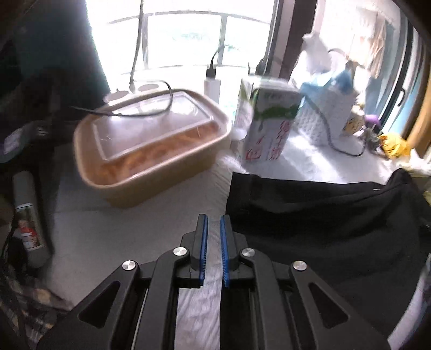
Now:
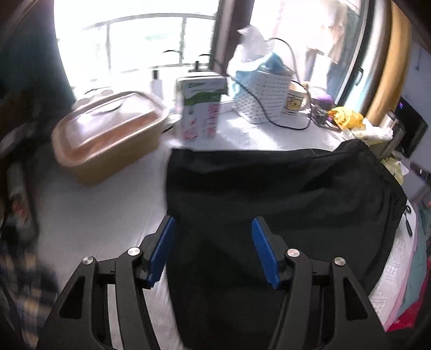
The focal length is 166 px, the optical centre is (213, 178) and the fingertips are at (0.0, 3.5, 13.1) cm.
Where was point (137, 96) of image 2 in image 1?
[189, 98]
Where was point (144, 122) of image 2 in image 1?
[202, 135]
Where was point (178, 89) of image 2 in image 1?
[244, 97]
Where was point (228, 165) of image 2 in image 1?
[300, 202]
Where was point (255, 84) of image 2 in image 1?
[323, 102]
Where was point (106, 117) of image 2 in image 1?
[149, 122]
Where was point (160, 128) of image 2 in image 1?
[222, 145]
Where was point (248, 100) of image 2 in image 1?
[312, 118]
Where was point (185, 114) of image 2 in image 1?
[253, 131]
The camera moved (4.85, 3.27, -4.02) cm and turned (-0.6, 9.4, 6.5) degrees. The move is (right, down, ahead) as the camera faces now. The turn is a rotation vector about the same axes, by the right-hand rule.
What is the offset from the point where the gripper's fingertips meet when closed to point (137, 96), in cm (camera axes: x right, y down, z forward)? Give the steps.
Match in image 1: (189, 98)
Lens distortion: too large to triangulate
Estimated depth: about 21.6 cm
Right of the camera: about -11.9 cm
Down from the camera: about -12.8 cm
Offset = (right, down, depth) - fingertips = (-11.9, -12.8, 21.6) - (0.0, 3.5, 13.1) = (-11.9, -16.3, 8.5) cm
Between the fingers? no
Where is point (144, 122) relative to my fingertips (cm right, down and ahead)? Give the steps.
Match in image 1: (202, 135)
Lens distortion: too large to triangulate
Estimated depth: about 19.4 cm
Right of the camera: about -9.0 cm
Down from the camera: about -7.3 cm
Offset = (right, down, depth) - fingertips = (-9.0, -7.3, 19.4) - (0.0, 3.5, 13.1) = (-9.0, -10.8, 6.3) cm
Between the fingers? no
